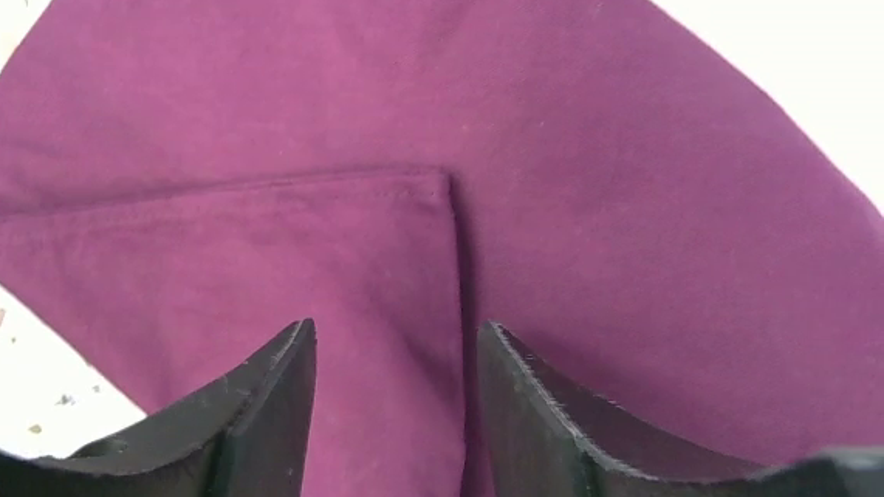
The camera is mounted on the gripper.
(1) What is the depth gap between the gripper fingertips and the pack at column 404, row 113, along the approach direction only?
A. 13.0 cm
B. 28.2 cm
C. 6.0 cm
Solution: C
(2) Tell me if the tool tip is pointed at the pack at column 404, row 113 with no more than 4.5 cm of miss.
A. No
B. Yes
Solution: B
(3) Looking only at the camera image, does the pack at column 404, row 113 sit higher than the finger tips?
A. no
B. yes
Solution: B
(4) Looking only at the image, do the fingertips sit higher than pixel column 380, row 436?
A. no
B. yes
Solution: B
